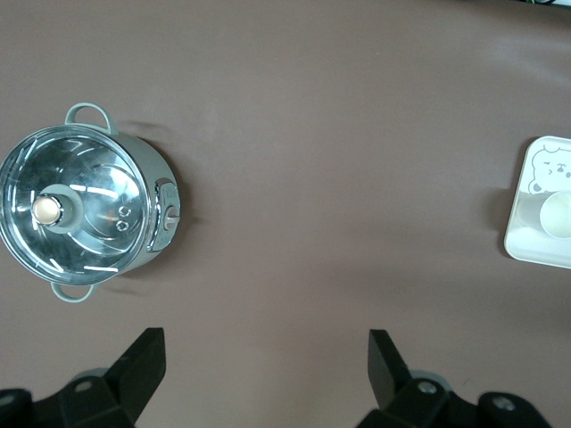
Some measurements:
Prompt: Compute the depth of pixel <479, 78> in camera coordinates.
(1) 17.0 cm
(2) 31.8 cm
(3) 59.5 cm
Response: 3

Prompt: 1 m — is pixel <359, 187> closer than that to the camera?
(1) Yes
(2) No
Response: 1

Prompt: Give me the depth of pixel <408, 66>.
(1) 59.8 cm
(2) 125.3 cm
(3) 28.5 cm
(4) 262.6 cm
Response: 1

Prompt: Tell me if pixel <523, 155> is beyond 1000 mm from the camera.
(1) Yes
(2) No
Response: 2

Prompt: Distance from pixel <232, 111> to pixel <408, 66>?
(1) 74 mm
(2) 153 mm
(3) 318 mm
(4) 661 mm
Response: 3

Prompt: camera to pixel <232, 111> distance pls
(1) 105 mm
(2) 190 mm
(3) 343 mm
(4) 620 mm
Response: 4

